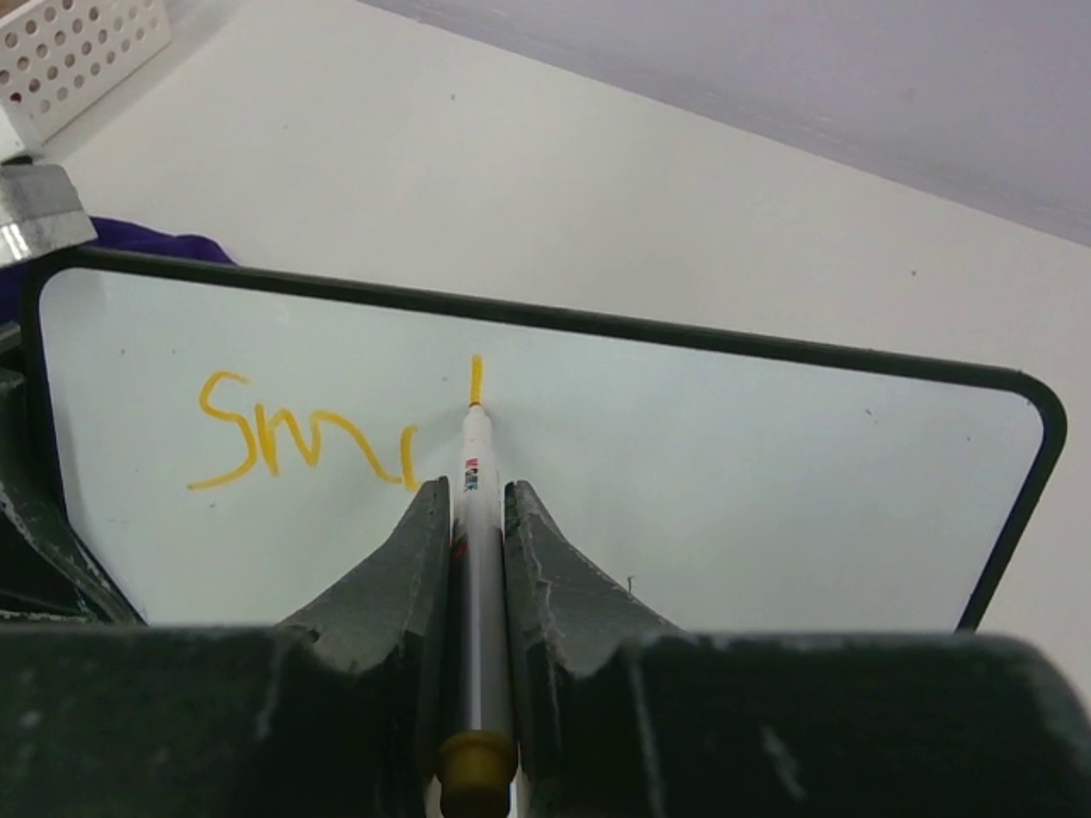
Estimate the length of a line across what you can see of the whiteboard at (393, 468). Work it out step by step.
True span ≈ 29.9 cm
Endpoints: (44, 428), (1014, 539)
Apparent span = √((1014 − 44)² + (539 − 428)²) = 976 px
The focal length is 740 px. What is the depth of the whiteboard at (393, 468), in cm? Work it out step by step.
Depth = focal length × true span / apparent span = 740 × 29.9 / 976 = 22.7 cm
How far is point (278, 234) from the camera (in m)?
0.46
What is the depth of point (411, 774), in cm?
6.8
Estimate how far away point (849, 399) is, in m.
0.20
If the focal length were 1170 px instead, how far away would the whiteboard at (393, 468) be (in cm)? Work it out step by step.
Depth = focal length × true span / apparent span = 1170 × 29.9 / 976 = 35.8 cm
